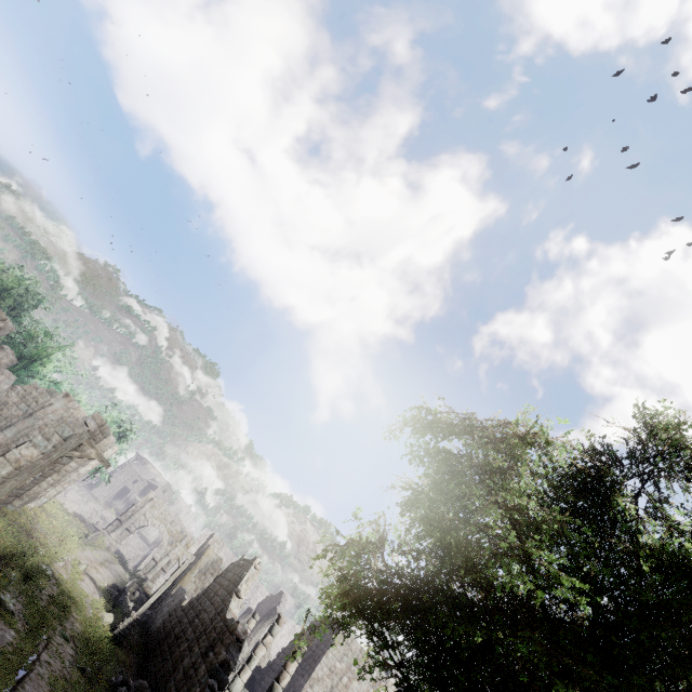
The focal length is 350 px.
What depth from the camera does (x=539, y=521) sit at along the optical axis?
6.56m

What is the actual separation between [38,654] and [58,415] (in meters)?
19.8

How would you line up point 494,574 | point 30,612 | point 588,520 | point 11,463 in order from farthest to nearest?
point 11,463 > point 30,612 > point 588,520 > point 494,574

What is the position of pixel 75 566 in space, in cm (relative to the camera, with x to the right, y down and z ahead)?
(-1645, 1336, 2102)

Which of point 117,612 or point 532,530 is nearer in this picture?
point 532,530

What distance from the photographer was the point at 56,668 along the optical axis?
1123 centimetres

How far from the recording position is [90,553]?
1047 inches

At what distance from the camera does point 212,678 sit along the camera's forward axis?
41.8 ft

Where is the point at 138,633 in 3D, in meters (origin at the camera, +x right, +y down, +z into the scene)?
(-12.97, 17.98, 21.67)

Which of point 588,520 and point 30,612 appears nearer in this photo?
point 588,520

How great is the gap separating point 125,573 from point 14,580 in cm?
2201

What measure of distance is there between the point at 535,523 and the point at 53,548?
85.9 feet

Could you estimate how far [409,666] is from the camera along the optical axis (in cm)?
626

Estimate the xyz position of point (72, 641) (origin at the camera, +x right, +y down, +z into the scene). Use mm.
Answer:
(-10671, 11558, 13523)

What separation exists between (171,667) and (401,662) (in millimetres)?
15777

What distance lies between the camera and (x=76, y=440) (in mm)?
11797

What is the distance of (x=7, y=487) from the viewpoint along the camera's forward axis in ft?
34.7

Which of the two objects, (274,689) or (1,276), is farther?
(1,276)

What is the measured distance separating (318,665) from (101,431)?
69.3 ft

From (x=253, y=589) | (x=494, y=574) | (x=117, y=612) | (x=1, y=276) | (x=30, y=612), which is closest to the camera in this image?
(x=494, y=574)

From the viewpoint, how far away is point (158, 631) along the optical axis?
2122cm

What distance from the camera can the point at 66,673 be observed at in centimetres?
1148

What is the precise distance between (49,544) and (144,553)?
32.3m
